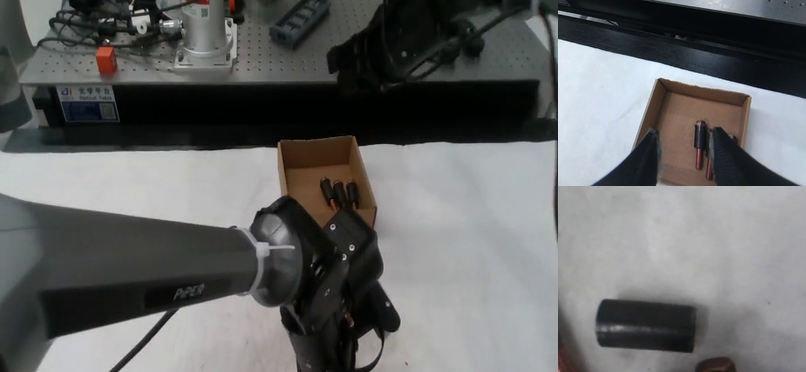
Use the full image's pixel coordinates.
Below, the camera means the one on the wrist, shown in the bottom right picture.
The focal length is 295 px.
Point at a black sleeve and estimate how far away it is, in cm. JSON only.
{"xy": [644, 326], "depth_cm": 9.9}
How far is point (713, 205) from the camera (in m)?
0.114
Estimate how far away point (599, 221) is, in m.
0.111
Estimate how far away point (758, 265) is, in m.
0.118
